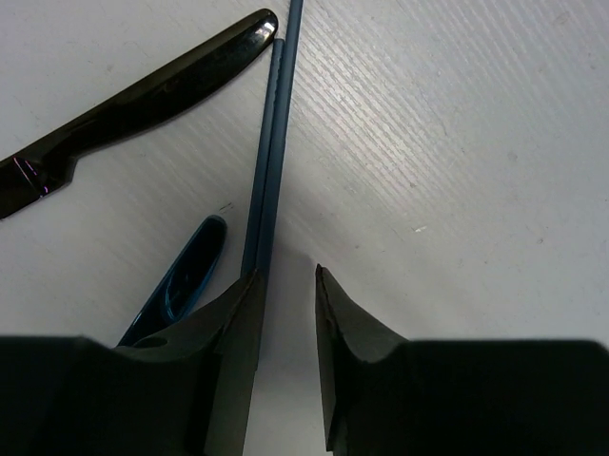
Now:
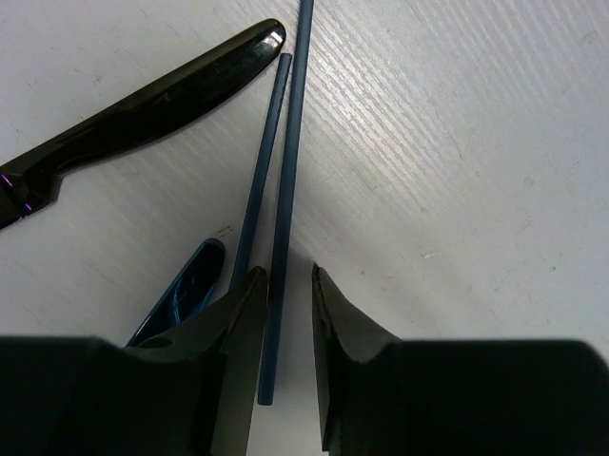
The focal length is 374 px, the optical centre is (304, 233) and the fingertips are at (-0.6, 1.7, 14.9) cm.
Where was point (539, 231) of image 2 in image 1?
[524, 204]
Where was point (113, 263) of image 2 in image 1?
[122, 240]
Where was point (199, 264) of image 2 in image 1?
[201, 239]
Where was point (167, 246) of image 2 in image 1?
[172, 222]
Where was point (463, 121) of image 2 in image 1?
[446, 99]
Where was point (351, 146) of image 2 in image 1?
[342, 126]
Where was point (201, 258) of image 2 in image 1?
[203, 234]
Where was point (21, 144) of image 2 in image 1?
[40, 130]
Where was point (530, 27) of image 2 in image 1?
[505, 10]
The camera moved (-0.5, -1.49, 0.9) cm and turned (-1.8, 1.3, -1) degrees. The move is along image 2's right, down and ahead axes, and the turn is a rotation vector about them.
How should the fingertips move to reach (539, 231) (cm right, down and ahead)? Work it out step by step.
In image 1: (524, 204)
Lens distortion: small
Corrected for the turn = (524, 204) rotated by (1.8, -1.3, 1) degrees = (514, 196)
Parallax in y = 196 - 231 = -35 px
Pixels from centre = 196 - 233 = -37 px
Depth = (focal length * move down - pixels from centre * move ahead) / parallax = (374 * (-1.49) - (-37) * 0.9) / (-35) = (-557.26 - (-33.3)) / (-35) = -523.96 / (-35) = 15.0 cm
Right of the camera = (x - centre x) * depth / focal length = (539 - 304) * 15.0 / 374 = 9.4 cm
Down from the camera = (y - centre y) * depth / focal length = (231 - 233) * 15.0 / 374 = -0.1 cm
From the fingertips = (right, down, depth) - fingertips = (9.4, -0.1, 15.0) - (-0.6, 1.7, 14.9) = (10.0, -1.8, 0.1) cm
Between the fingers? no
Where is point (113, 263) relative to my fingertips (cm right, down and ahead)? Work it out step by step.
In image 1: (122, 240)
Lens distortion: small
Corrected for the turn = (122, 240) rotated by (1.8, -1.3, 1) degrees = (111, 225)
Parallax in y = 225 - 263 = -38 px
Pixels from centre = 225 - 233 = -8 px
Depth = (focal length * move down - pixels from centre * move ahead) / parallax = (374 * (-1.49) - (-8) * 0.9) / (-38) = (-557.26 - (-7.2)) / (-38) = -550.06 / (-38) = 14.5 cm
Right of the camera = (x - centre x) * depth / focal length = (113 - 304) * 14.5 / 374 = -7.4 cm
Down from the camera = (y - centre y) * depth / focal length = (263 - 233) * 14.5 / 374 = 1.2 cm
From the fingertips = (right, down, depth) - fingertips = (-7.4, 1.2, 14.5) - (-0.6, 1.7, 14.9) = (-6.8, -0.5, -0.4) cm
Between the fingers? no
